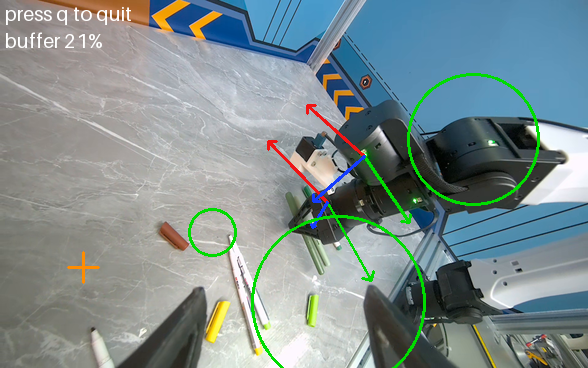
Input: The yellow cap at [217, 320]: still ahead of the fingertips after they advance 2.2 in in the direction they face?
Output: yes
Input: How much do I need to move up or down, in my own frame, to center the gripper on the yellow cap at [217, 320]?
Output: 7 in down
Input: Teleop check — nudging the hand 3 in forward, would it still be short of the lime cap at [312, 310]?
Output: yes
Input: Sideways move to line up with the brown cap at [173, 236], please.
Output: 6 in left
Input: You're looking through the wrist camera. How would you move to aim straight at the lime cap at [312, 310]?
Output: 2 in right / 9 in down
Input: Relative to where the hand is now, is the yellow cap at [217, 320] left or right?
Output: left
